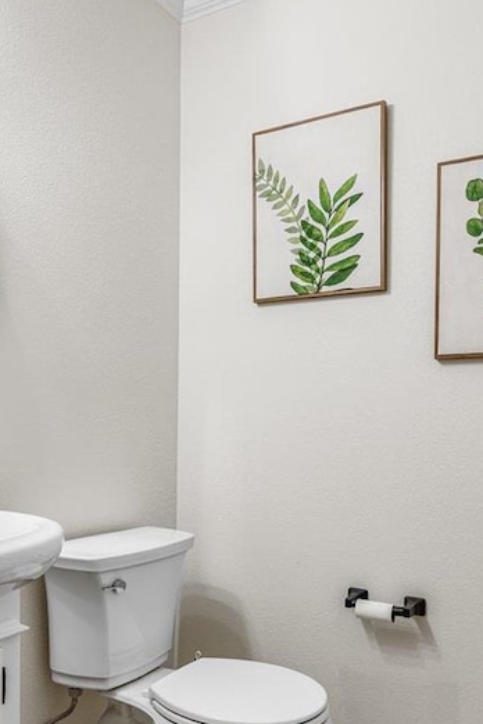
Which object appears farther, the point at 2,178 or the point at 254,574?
the point at 254,574

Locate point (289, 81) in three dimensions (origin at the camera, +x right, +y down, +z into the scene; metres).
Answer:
(0.14, -0.83, 2.29)

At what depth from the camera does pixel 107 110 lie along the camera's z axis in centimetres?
216

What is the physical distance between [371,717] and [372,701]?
0.05 metres

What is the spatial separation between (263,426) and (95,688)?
0.90 m

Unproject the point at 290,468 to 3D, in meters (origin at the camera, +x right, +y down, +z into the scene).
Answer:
(0.15, 0.32, 2.20)

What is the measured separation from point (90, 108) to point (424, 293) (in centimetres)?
105

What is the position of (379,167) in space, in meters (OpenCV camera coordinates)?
(0.38, -0.53, 2.10)

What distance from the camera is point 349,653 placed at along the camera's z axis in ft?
6.76

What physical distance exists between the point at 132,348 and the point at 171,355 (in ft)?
0.67

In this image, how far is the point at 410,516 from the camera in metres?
2.00

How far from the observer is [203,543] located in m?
2.33

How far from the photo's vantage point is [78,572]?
5.70ft

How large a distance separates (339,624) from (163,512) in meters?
0.65

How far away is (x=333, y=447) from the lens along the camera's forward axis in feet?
7.00

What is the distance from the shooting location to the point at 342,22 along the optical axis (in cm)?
222

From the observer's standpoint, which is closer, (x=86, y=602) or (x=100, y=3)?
(x=86, y=602)

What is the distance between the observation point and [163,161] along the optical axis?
7.85 feet

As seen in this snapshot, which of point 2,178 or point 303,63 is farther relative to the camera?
point 303,63

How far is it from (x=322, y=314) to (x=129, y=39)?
992mm

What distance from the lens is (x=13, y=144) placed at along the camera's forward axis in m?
1.85
